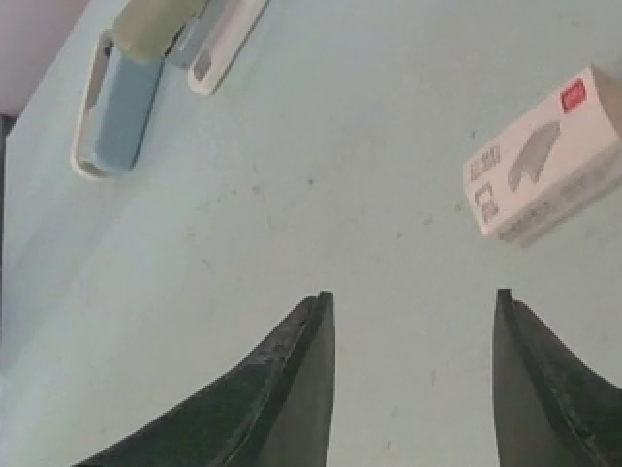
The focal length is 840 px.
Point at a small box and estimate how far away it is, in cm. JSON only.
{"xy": [564, 154], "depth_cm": 24.0}
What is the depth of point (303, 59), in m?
0.406
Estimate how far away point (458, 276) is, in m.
0.285
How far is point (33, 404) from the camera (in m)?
0.533
